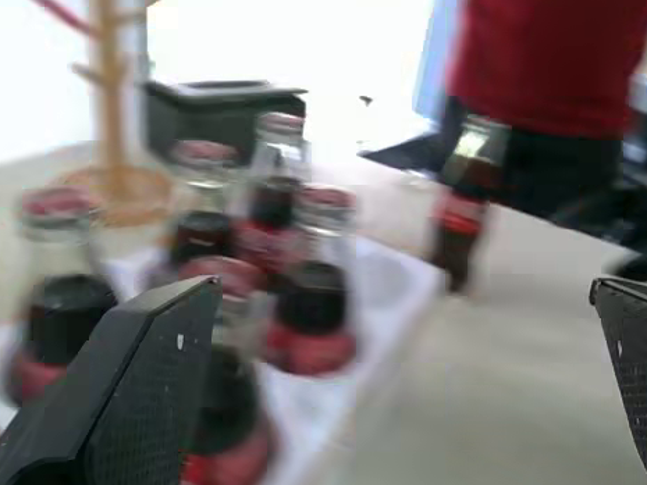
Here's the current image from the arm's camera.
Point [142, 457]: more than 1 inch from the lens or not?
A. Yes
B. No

A

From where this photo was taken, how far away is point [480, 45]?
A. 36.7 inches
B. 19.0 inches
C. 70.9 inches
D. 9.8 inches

A

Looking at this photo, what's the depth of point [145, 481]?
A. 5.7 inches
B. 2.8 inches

B

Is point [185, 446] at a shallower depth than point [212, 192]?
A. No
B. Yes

B

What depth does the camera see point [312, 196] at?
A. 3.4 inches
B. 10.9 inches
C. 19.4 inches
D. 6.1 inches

B

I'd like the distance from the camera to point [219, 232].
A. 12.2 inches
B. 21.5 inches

A

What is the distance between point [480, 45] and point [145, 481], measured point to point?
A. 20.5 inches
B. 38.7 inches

B

